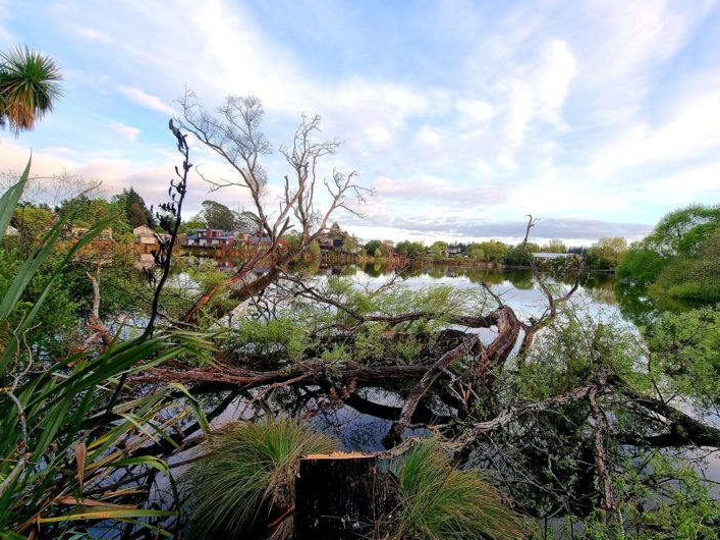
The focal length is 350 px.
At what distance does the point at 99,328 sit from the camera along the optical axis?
318 cm

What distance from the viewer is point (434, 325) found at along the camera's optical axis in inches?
188

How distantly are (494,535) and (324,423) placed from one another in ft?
9.31

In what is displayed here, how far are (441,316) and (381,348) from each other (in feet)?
3.64

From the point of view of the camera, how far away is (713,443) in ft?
9.71

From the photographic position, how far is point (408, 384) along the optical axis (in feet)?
14.0

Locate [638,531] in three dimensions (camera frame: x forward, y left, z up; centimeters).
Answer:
(153, -126, -119)

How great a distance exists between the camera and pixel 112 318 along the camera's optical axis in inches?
253

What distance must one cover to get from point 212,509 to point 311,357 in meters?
2.66

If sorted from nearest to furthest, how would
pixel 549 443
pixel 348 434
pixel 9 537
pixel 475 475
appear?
1. pixel 9 537
2. pixel 475 475
3. pixel 549 443
4. pixel 348 434

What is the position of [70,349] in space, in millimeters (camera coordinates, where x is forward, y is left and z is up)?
(3727, 3115, -873)

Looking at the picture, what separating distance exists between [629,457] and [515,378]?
4.29 ft

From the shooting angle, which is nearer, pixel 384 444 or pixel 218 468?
pixel 218 468

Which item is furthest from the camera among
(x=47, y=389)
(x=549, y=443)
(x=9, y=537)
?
(x=549, y=443)

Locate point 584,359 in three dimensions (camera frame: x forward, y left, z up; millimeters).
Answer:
(3388, -2198, -885)

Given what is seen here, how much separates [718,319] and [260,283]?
6.05m

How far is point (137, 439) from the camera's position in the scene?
79.5 inches

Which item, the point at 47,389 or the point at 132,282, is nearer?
the point at 47,389

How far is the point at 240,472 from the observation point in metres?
2.51

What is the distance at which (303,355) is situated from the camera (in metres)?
4.81

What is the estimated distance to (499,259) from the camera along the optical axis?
38.5 meters

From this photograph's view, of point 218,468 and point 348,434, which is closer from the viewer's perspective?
point 218,468

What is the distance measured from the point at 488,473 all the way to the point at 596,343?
1762 mm
